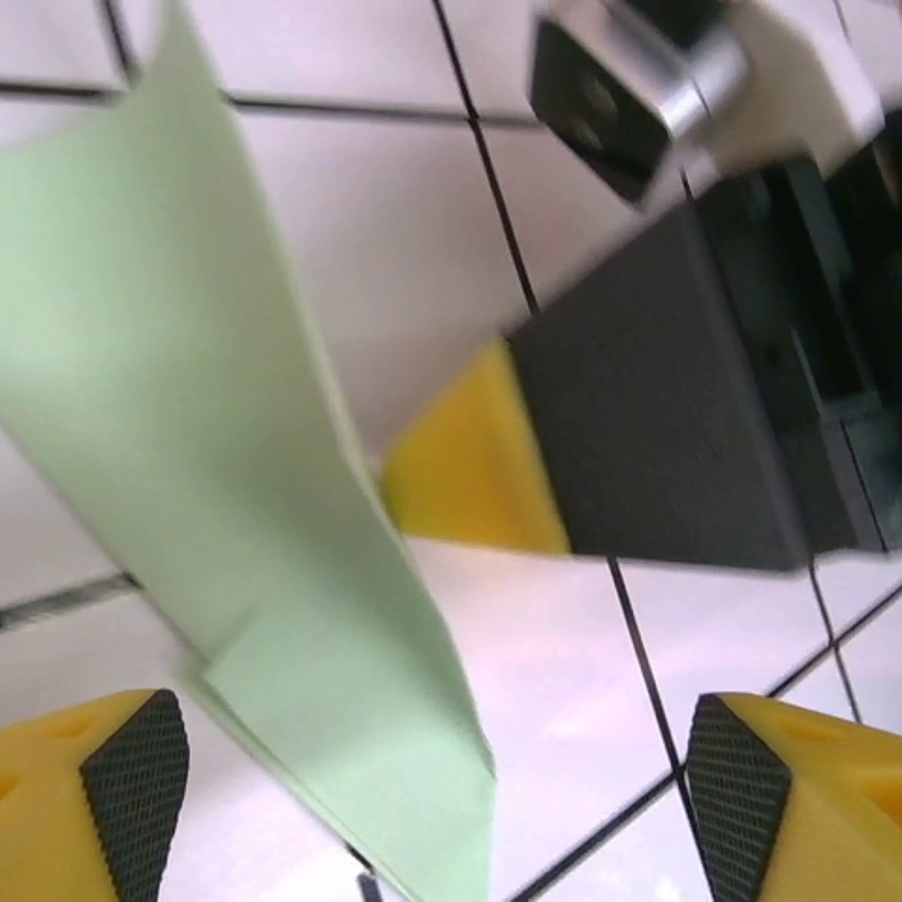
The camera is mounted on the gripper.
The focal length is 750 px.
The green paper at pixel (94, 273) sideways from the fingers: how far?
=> 6.9 cm left
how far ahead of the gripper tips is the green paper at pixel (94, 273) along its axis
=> Approx. 8.0 cm
